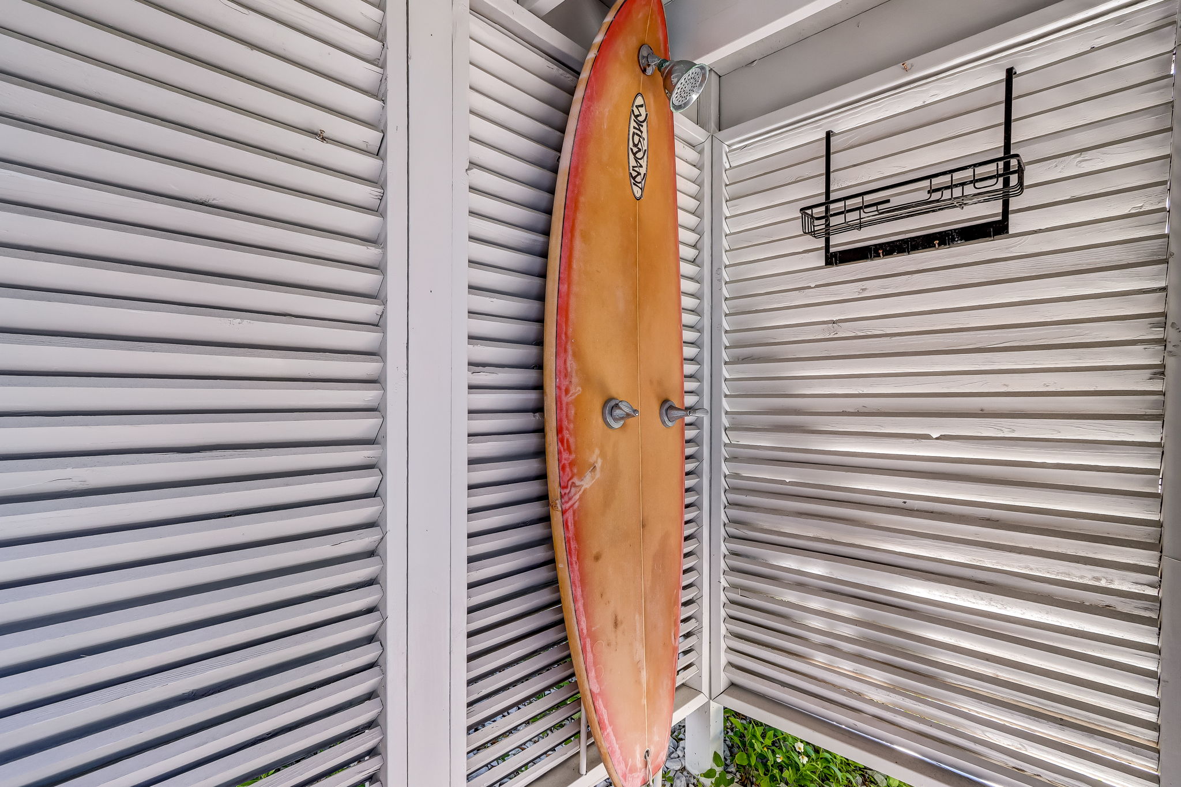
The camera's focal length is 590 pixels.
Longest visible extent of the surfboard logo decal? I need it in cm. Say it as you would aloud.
Twenty-two centimetres.

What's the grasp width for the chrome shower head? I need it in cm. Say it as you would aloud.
Eight centimetres.

